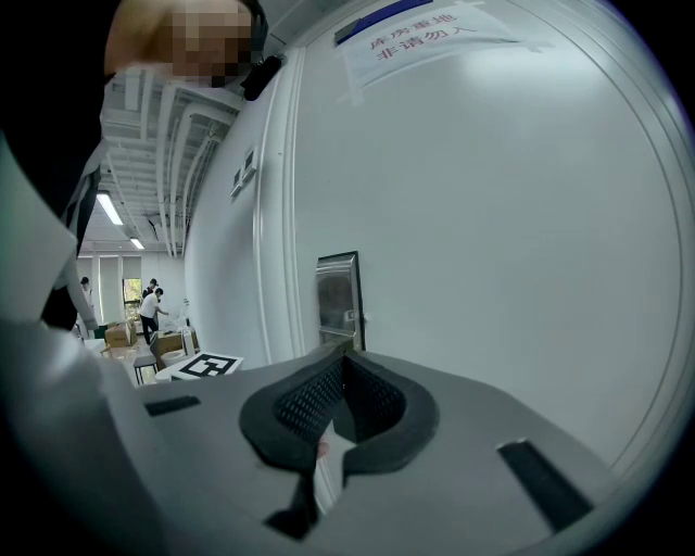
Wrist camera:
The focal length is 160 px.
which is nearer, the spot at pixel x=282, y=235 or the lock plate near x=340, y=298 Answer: lock plate near x=340, y=298
